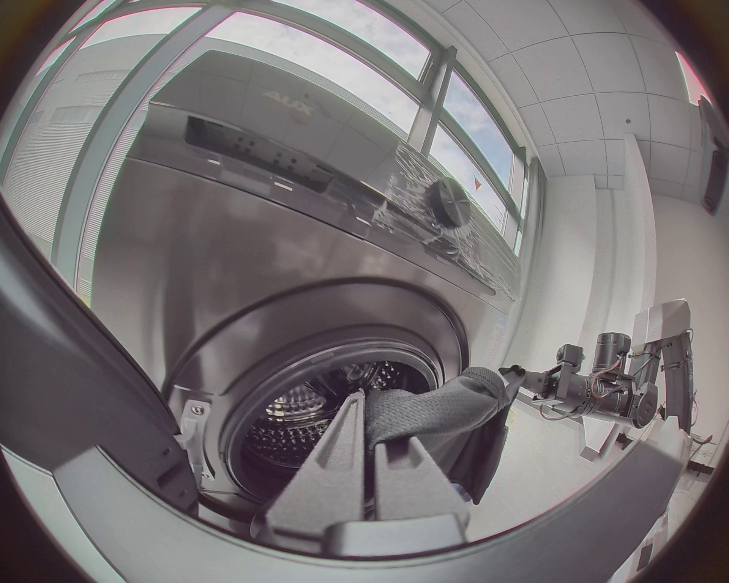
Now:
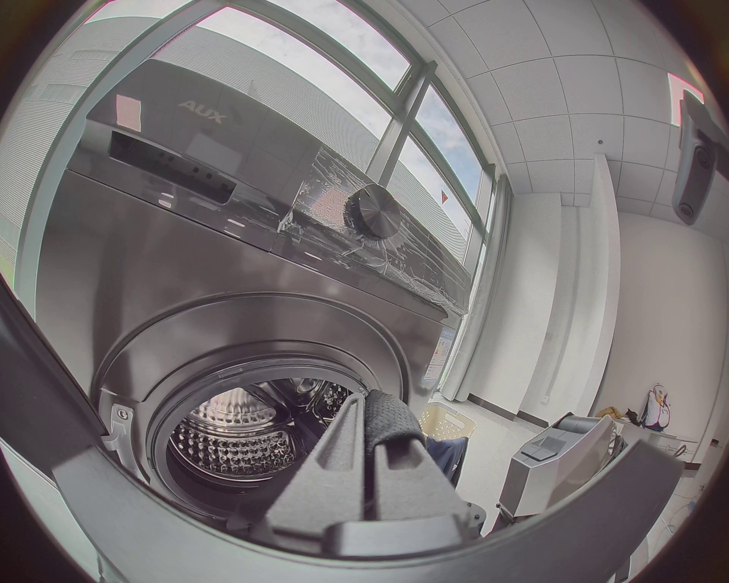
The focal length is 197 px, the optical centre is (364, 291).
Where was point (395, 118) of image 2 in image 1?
[423, 106]
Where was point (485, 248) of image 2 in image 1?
[521, 235]
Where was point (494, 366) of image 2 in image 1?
[531, 357]
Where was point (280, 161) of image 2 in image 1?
[369, 153]
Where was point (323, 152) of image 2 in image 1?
[401, 146]
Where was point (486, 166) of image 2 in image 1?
[517, 150]
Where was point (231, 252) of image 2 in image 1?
[330, 240]
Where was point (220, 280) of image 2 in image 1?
[318, 268]
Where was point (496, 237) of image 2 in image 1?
[531, 223]
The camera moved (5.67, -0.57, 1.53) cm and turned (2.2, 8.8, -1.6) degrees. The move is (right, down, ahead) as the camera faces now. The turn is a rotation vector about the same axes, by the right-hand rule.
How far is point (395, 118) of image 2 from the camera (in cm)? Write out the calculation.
Same point in image 1: (423, 106)
Lens distortion: too large to triangulate
Depth by eye ≈ 110.1 cm
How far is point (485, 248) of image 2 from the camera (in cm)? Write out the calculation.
Same point in image 1: (521, 235)
Lens distortion: too large to triangulate
Depth by eye ≈ 208.5 cm
